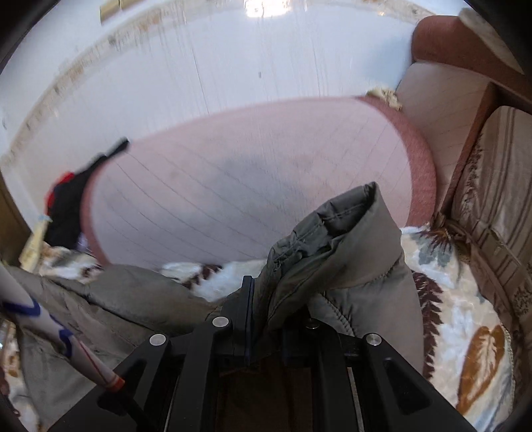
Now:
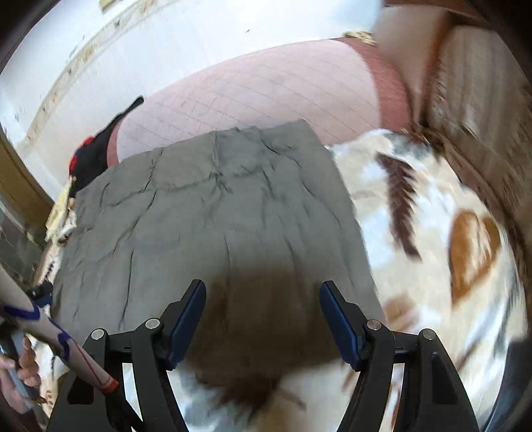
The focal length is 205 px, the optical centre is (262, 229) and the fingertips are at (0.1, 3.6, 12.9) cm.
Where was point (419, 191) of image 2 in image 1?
[443, 316]
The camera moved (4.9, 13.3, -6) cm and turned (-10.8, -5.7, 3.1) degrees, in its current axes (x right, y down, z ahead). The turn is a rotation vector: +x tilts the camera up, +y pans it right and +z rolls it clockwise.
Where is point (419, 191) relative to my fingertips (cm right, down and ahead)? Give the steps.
In image 1: (443, 316)
Lens distortion: too large to triangulate
Depth by eye ≈ 23.3 cm
Right of the camera ≈ 23.1 cm
Down from the camera ≈ -5.6 cm
Offset = (right, down, depth) - fingertips = (23.1, -5.6, 23.3) - (0.1, 3.6, 12.9) = (23.0, -9.2, 10.4) cm
Between the fingers? no
